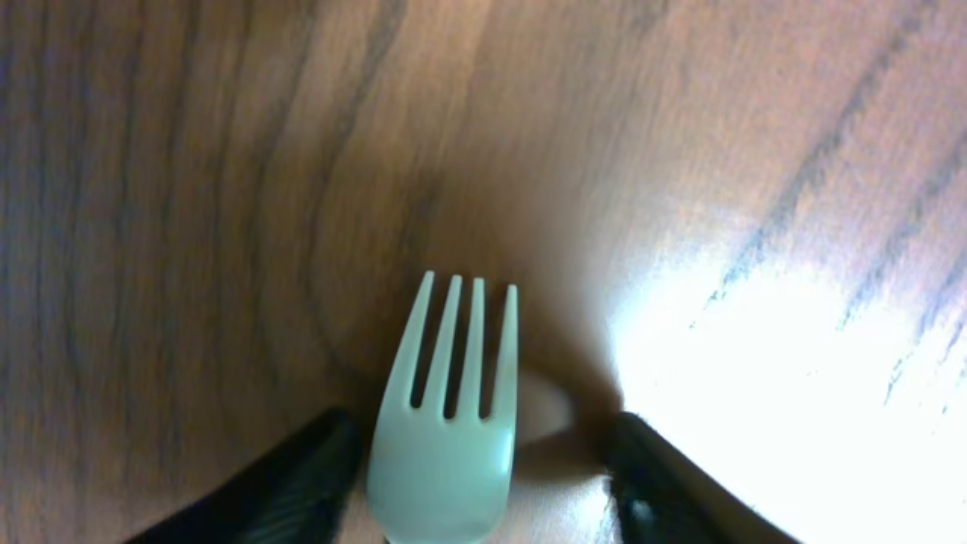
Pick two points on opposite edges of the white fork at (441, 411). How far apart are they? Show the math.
Actual size ≈ 2.3 cm
Opposite edges: (382, 404), (514, 420)
Size in pixels = √((514 − 382)² + (420 − 404)²) = 133 px
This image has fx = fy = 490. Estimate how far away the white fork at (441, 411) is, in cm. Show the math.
Distance = focal length × actual size ÷ size in pixels = 490 × 2.3 ÷ 133 = 8.5 cm
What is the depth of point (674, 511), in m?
0.067
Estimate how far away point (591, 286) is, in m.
0.089
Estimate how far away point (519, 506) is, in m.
0.098
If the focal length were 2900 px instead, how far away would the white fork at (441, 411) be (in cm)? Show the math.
Distance = focal length × actual size ÷ size in pixels = 2900 × 2.3 ÷ 133 = 50.2 cm
